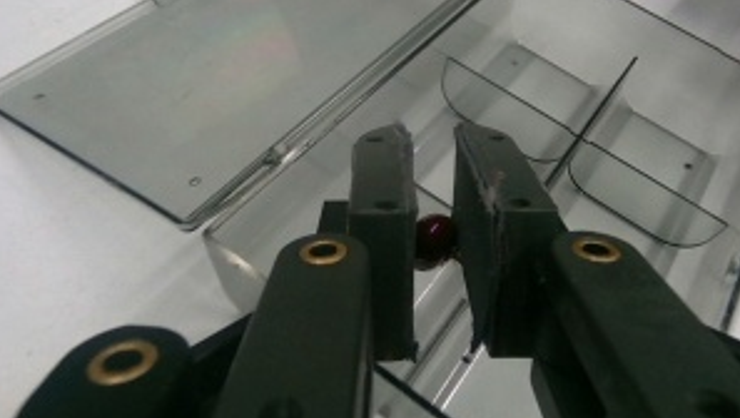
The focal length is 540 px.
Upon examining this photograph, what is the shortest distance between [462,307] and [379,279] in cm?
10.9

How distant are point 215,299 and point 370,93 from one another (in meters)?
0.082

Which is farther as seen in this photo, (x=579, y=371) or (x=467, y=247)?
(x=467, y=247)

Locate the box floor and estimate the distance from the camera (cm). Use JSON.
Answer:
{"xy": [666, 150], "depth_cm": 22.9}

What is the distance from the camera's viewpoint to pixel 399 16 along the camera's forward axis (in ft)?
0.852

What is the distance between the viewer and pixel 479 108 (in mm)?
224

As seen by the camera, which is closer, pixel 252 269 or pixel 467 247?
pixel 467 247

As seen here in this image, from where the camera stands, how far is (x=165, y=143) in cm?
20.6

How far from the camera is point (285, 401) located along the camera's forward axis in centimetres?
5.2

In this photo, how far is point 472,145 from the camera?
9.6cm

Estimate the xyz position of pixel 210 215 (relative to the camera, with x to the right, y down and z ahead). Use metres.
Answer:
(-0.041, 0.002, 0.144)

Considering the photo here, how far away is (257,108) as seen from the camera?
221 millimetres

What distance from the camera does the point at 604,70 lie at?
235mm

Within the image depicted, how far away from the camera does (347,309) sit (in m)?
0.063

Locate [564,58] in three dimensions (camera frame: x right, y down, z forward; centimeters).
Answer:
(9.0, -7.0, 24.4)

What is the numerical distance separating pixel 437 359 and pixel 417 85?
10.0cm

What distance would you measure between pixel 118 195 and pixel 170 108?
4.3 centimetres

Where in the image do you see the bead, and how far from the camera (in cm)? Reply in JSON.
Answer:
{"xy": [434, 242], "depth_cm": 9.9}

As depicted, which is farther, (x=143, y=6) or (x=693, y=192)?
(x=143, y=6)
